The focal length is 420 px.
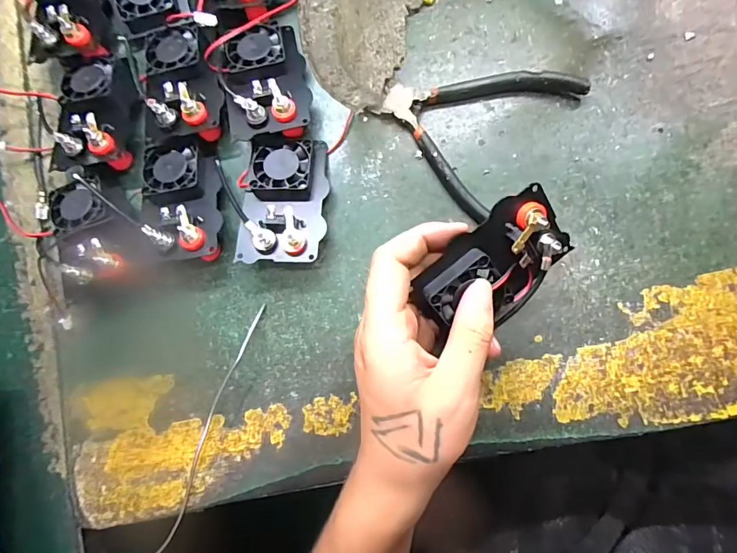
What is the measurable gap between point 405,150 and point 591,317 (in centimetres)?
17.0

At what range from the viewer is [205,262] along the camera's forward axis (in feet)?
0.996

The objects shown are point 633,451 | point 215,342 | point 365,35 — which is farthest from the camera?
point 633,451

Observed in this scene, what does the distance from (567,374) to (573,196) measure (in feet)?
0.392

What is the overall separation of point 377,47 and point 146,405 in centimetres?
29.5

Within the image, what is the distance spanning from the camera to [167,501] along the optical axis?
29.5cm

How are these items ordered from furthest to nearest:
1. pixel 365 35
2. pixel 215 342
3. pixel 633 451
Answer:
pixel 633 451 → pixel 215 342 → pixel 365 35

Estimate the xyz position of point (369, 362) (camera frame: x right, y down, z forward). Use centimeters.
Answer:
(0.1, 4.2, 20.9)

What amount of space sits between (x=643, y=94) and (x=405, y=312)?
230 millimetres

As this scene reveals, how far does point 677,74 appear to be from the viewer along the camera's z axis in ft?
0.900

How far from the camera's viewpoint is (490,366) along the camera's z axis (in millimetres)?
276

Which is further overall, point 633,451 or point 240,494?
point 633,451

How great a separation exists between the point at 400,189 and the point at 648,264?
0.173 m

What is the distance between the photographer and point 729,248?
10.32 inches

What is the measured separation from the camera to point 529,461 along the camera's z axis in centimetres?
34.6

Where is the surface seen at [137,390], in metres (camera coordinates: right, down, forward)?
(-0.163, 0.081, 0.308)

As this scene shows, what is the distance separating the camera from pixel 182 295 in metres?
0.303

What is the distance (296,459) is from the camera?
287 mm

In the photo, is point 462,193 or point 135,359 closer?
point 462,193

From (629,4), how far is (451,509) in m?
0.404

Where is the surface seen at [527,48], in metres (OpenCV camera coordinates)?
(0.113, -0.161, 0.290)

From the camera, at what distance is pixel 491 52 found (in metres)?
0.295

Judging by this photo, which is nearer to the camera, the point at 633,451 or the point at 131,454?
the point at 131,454
